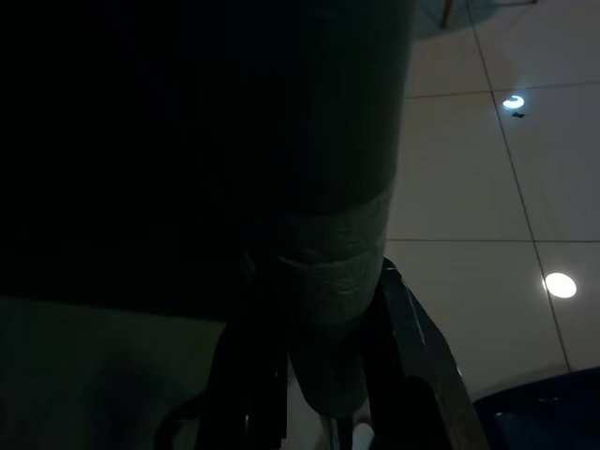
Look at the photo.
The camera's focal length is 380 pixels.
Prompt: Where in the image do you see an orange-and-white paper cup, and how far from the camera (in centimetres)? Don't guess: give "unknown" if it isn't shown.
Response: unknown

